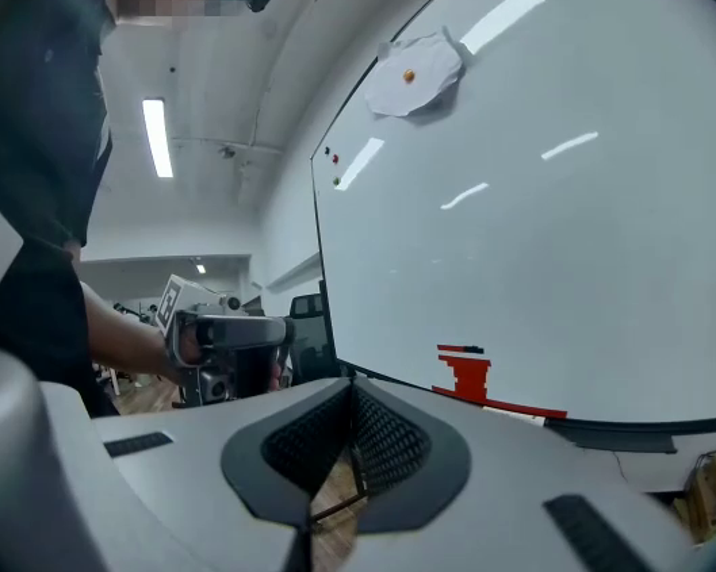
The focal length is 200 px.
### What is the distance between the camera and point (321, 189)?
0.77 m

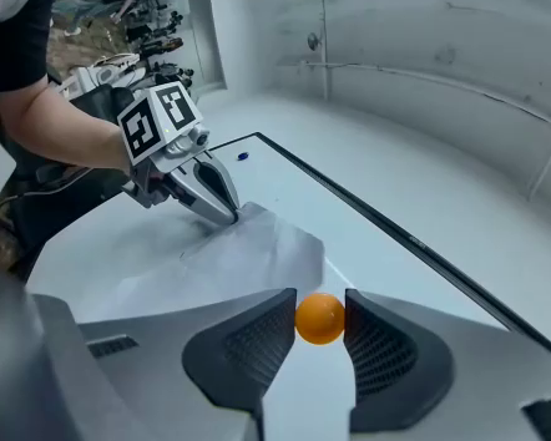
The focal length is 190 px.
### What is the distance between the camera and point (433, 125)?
1.00 m

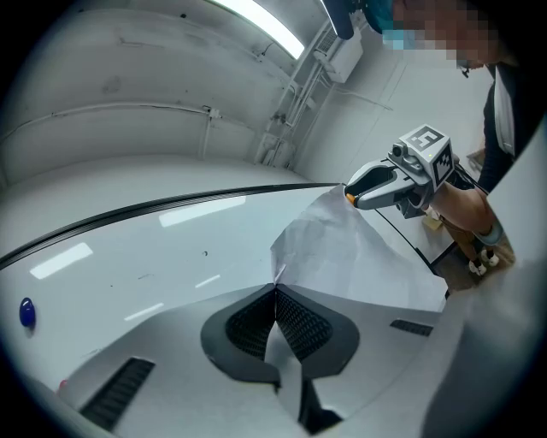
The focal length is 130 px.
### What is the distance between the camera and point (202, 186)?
0.88 m

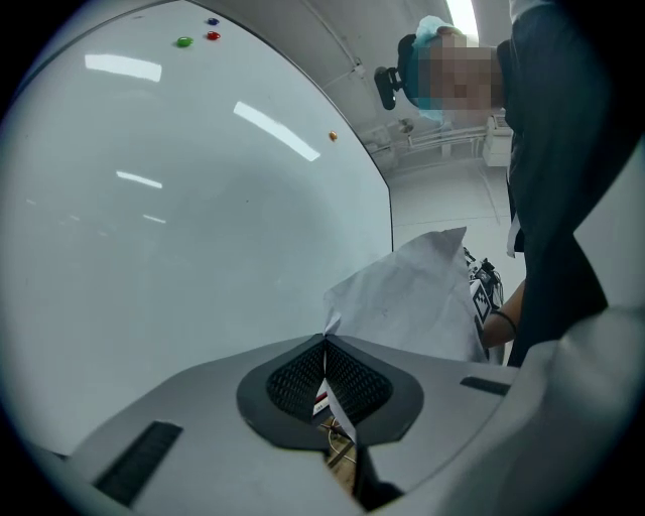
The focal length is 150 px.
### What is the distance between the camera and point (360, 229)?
0.46 m

